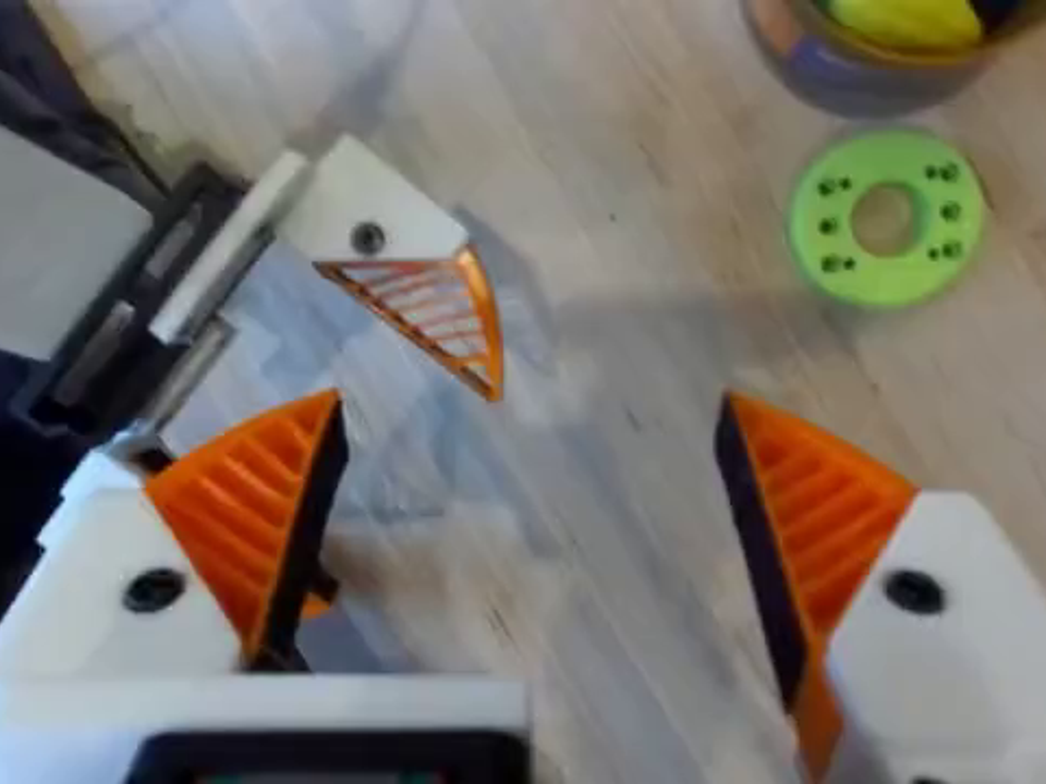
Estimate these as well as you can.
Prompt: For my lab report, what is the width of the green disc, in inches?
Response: 3.6 inches

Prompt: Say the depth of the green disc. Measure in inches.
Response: 15.2 inches

